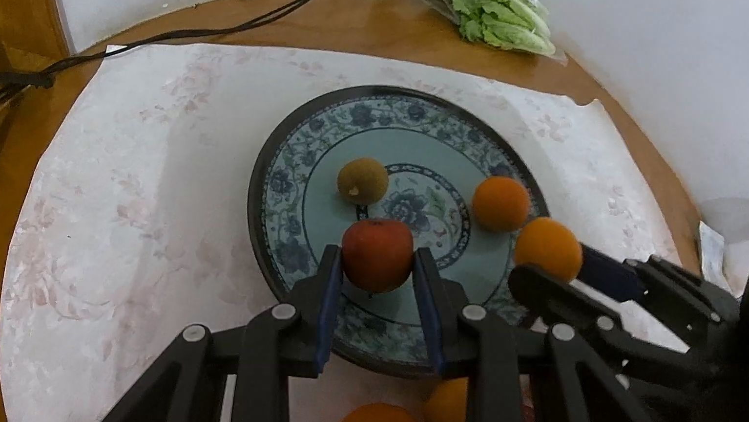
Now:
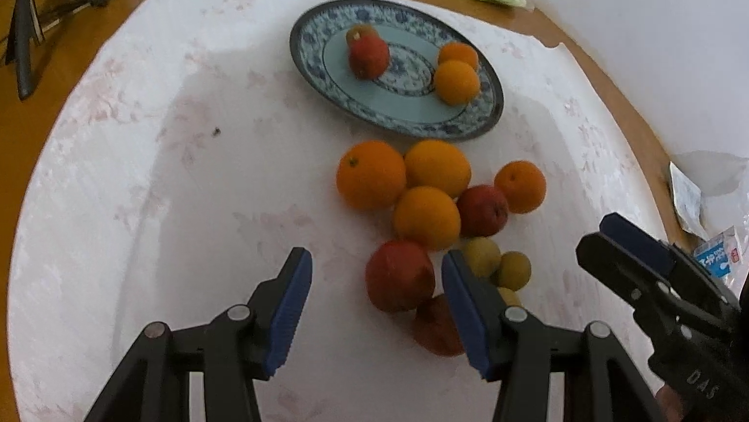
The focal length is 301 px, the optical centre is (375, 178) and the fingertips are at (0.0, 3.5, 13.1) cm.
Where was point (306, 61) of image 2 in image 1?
[276, 234]
